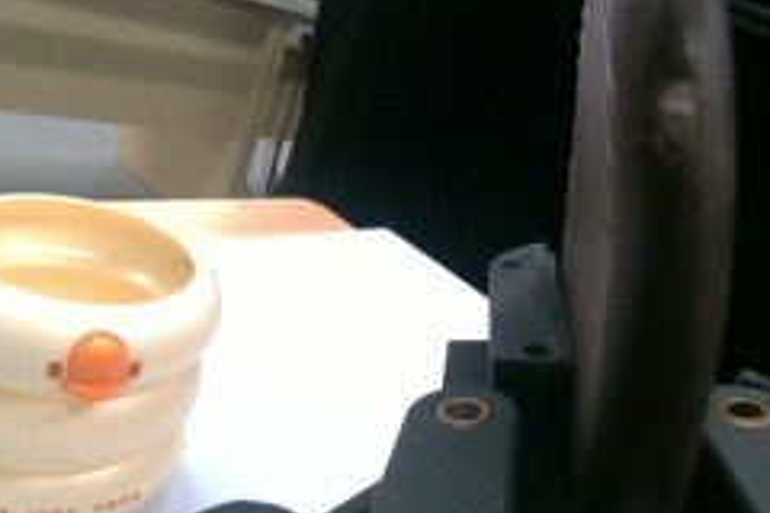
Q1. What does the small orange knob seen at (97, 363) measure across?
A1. 0.9 inches

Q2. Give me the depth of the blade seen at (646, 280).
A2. 2.3 inches

